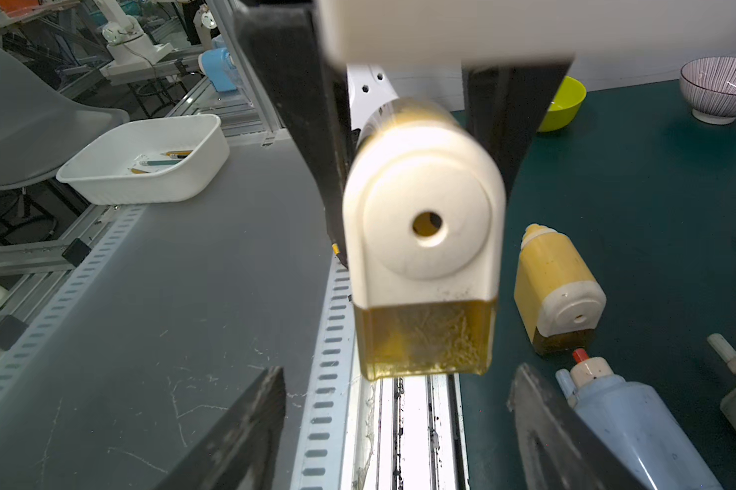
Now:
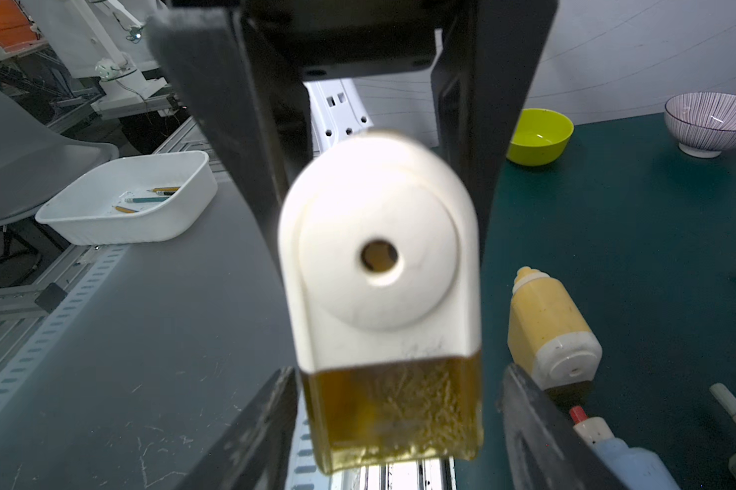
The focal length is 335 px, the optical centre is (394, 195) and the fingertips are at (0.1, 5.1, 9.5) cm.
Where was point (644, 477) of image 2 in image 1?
[640, 405]
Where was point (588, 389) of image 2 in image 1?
[591, 337]
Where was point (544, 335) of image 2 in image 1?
[551, 284]
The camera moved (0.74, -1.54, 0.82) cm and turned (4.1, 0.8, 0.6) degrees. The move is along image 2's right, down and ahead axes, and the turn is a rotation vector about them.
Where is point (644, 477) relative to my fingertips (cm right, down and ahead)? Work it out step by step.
Same point in image 1: (640, 405)
Lens distortion: small
Without the rotation = (640, 405) rotated by (-4.1, -0.8, -0.6) degrees = (647, 435)
Disparity in y = 435 - 477 = -42 px
Pixels from centre = 435 - 195 = 240 px
Depth = (focal length · move down - pixels from centre · move ahead) / disparity = (335 · (-1.54) - 240 · 0.82) / (-42) = (-515.9 - 196.8) / (-42) = -712.7 / (-42) = 17.0 cm
Right of the camera ≈ 12.7 cm
Down from the camera ≈ 13.4 cm
Offset = (right, down, depth) - fingertips = (12.7, 13.4, 17.0) - (0.1, 5.1, 9.5) = (12.6, 8.3, 7.5) cm
Between the fingers? no
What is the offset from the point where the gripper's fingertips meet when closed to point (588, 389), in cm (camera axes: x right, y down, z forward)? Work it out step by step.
Same point in image 1: (591, 337)
Lens distortion: small, but non-square pixels can throw off triangulation
Estimated depth ≈ 26.5 cm
Right of the camera ≈ 15.3 cm
Down from the camera ≈ 14.3 cm
Offset = (right, down, depth) - fingertips = (15.3, 14.3, 26.5) - (0.1, 5.1, 9.5) = (15.2, 9.2, 17.0) cm
Between the fingers? no
